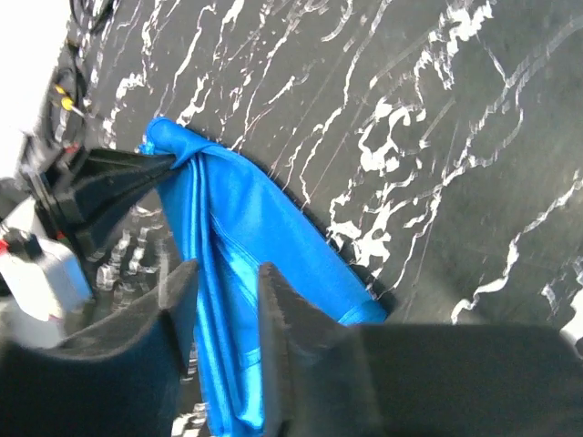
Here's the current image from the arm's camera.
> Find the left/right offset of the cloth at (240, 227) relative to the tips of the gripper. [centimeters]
right: 0.6
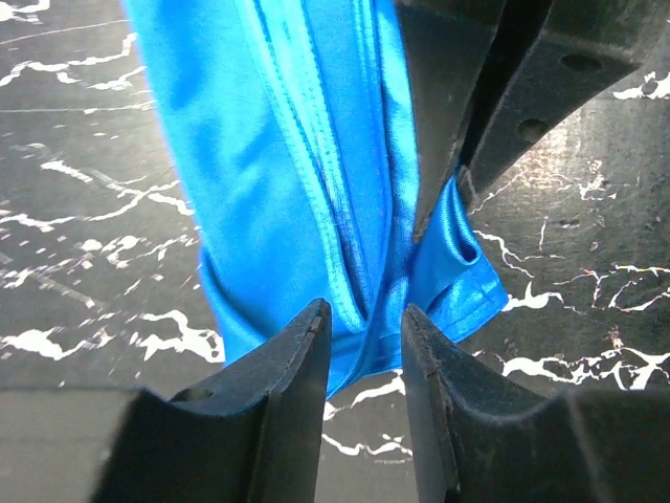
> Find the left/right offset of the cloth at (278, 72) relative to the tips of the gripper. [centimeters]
left: 4.0
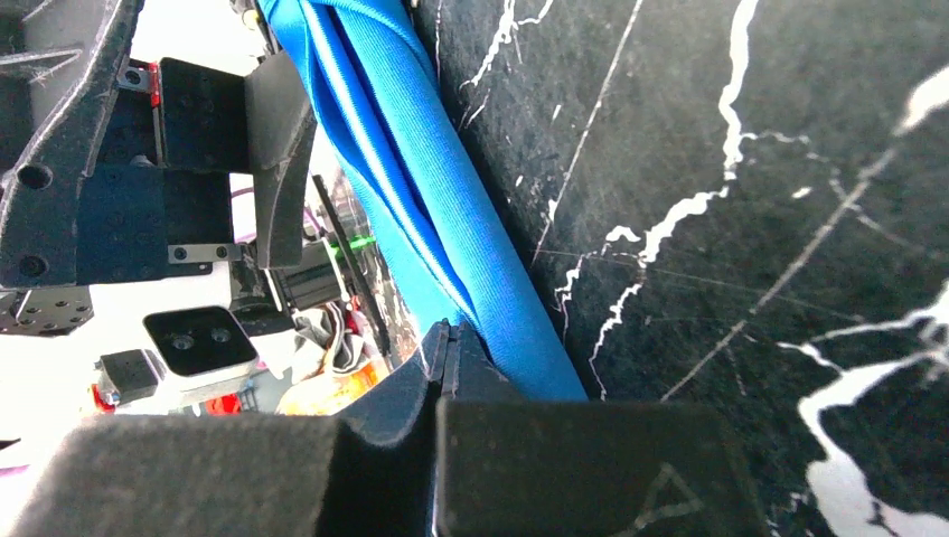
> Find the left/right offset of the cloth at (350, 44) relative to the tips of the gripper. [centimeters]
left: 2.4
